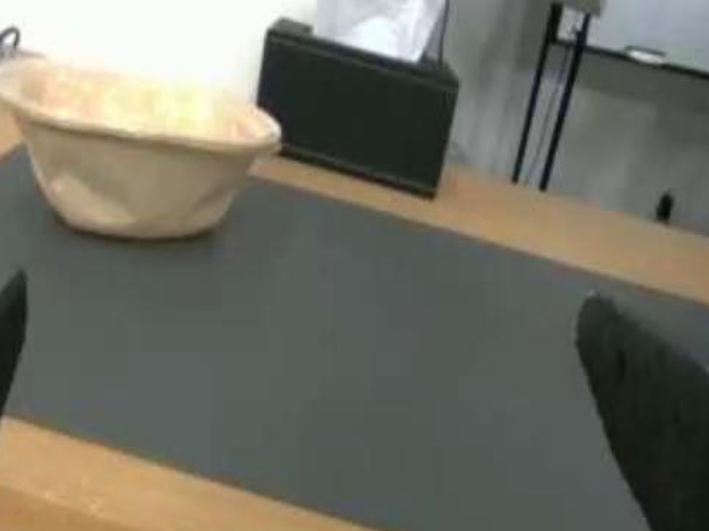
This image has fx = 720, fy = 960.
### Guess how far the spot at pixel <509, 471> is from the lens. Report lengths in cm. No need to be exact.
about 39 centimetres

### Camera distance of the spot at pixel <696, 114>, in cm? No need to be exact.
about 297 centimetres

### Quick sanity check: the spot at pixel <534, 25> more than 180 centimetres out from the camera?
yes

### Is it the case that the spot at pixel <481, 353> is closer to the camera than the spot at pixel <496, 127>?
yes

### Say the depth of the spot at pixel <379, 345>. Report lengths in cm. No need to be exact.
about 46 centimetres

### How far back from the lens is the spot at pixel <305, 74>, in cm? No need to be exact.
about 74 centimetres

